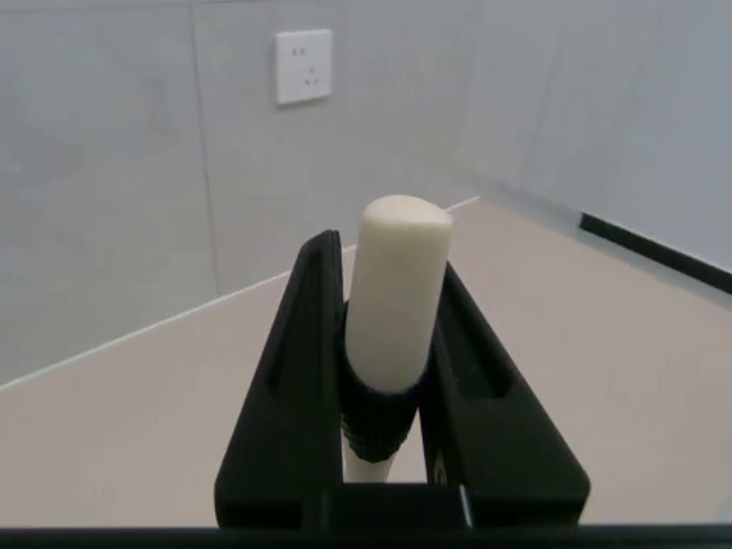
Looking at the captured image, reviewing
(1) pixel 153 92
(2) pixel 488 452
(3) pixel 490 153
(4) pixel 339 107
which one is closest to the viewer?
(2) pixel 488 452

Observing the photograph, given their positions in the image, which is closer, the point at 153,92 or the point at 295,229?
the point at 153,92

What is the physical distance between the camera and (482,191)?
3.308 ft

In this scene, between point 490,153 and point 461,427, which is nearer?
point 461,427

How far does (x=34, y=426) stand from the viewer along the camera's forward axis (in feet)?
1.527

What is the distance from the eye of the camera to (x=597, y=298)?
2.472ft

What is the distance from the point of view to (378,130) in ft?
2.352

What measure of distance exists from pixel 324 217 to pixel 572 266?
418 mm

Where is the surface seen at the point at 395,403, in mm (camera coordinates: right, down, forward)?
(5, 22, 84)

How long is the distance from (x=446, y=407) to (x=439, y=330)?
0.018 meters

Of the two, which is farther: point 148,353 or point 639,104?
point 639,104

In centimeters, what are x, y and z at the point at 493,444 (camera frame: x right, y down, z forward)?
(1.7, 2.3, 6.7)

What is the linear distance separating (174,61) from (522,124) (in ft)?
2.364

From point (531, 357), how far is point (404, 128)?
37.8 cm

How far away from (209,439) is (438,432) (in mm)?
451

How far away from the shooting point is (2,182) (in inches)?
16.42

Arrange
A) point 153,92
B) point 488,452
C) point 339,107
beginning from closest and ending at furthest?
1. point 488,452
2. point 153,92
3. point 339,107

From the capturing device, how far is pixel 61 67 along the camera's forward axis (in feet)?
1.351

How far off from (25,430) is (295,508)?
0.532 m

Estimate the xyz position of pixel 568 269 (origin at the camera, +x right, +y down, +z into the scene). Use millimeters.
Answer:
(324, -8, 818)

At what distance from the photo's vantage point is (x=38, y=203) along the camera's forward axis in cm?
44.6

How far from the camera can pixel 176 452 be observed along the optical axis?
1.503 ft

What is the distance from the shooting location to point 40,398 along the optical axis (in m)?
0.493
